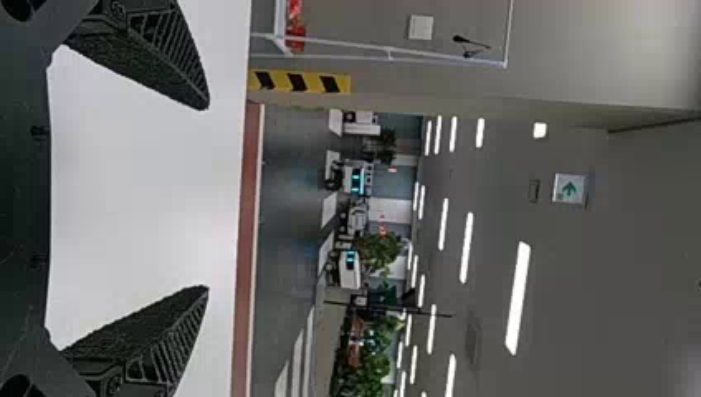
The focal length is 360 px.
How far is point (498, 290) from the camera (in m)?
4.706
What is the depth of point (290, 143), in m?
4.093
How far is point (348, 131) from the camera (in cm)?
926.4
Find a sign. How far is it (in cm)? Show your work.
Position in the image: (571, 182)
Edges: (554, 189), (586, 189)
Size in pixels = 586 - 554 = 32 px
Real size ≈ 24.0 cm
Depth = focal length · real size / size in pixels = 360 · 24.0 / 32 = 270.0 cm
